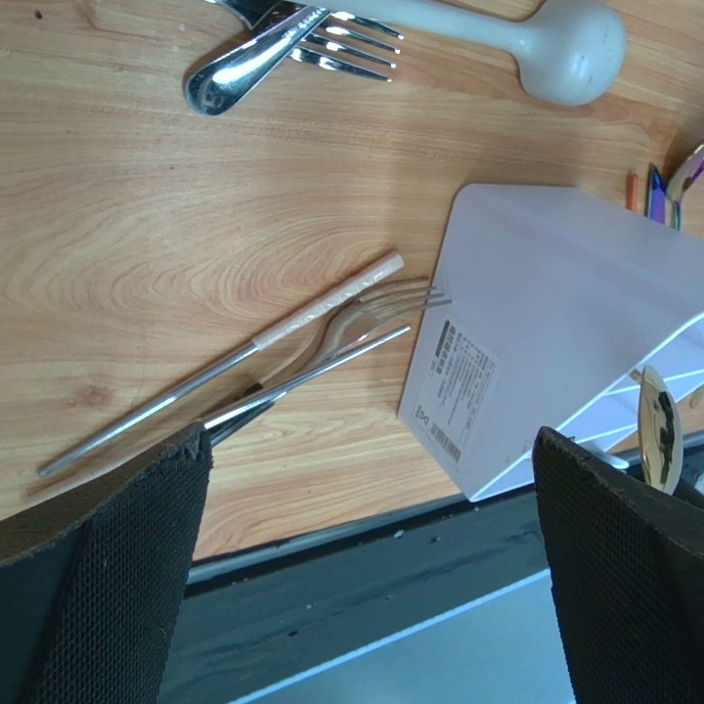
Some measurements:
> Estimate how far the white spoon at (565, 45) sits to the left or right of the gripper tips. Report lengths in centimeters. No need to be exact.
8cm right
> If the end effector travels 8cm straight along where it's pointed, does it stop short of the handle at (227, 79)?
Yes
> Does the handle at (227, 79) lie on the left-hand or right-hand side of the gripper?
Left
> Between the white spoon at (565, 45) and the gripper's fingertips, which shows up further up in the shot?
The white spoon at (565, 45)
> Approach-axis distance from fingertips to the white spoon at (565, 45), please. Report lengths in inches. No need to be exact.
8in
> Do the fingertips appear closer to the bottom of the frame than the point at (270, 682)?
No
